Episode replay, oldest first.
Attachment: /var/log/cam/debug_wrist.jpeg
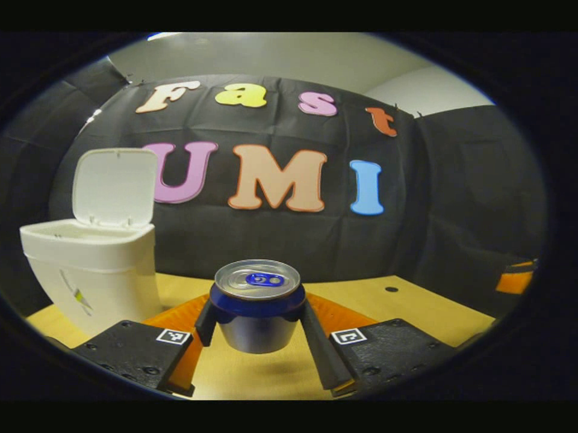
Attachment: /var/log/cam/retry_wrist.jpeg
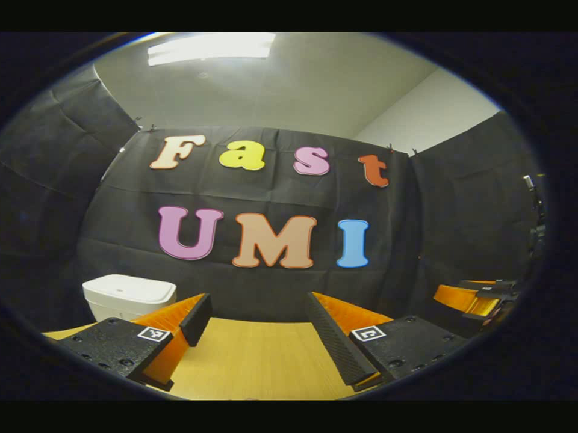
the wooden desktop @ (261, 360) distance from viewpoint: 413 millimetres
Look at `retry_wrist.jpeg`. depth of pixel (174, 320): 82 millimetres
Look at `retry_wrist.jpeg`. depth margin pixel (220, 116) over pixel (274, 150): 898 millimetres
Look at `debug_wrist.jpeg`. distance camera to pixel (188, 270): 629 millimetres
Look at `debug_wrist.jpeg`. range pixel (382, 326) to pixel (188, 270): 725 millimetres
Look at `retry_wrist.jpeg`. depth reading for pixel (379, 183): 880 millimetres
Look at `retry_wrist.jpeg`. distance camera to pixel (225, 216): 775 millimetres
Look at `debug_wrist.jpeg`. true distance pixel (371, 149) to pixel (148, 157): 793 millimetres
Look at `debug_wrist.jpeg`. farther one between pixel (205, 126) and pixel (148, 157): Pixel (205, 126)
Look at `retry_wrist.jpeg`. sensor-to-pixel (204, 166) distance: 838 millimetres
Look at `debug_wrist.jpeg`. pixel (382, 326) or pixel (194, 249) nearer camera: Pixel (382, 326)
